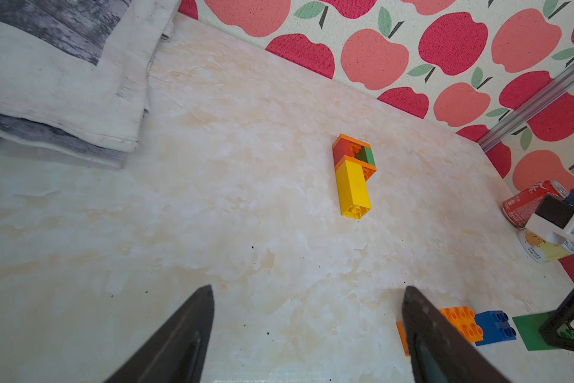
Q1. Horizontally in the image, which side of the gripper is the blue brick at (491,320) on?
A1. right

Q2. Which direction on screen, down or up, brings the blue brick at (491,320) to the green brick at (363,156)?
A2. up

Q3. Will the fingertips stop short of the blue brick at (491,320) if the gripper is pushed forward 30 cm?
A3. No

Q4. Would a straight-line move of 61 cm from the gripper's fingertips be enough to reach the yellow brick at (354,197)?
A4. Yes

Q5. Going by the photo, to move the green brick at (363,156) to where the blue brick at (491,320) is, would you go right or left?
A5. right

